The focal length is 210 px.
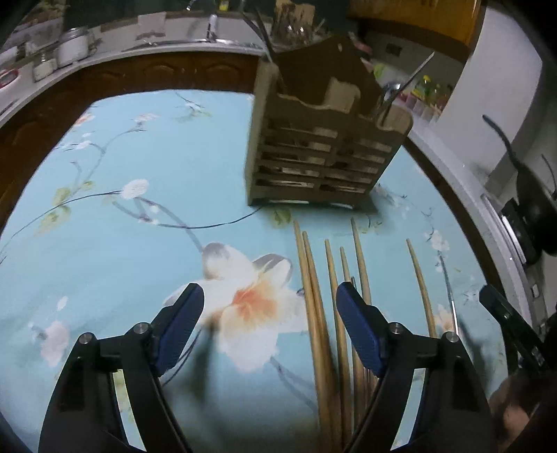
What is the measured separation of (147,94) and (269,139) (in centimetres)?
42.8

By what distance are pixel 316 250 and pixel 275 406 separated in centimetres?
15.3

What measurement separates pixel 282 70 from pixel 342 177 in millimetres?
133

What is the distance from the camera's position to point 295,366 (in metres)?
0.143

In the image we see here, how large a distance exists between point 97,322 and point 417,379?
0.330m

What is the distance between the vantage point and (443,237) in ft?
0.948

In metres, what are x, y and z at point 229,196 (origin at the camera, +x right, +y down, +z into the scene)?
(-0.043, -0.036, 0.235)

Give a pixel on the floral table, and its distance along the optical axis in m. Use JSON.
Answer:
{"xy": [139, 167], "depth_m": 0.234}

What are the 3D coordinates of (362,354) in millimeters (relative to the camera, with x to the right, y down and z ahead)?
(41, 55, 75)

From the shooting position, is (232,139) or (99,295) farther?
(232,139)

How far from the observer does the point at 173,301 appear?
0.154m

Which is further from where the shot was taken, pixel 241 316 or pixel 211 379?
pixel 241 316

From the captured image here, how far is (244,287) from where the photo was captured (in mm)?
177

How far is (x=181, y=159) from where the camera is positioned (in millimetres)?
258

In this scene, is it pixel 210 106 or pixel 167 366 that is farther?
pixel 210 106

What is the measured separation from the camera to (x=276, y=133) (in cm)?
17.0

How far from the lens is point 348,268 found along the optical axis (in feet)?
0.688

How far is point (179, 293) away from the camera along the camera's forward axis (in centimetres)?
16.0
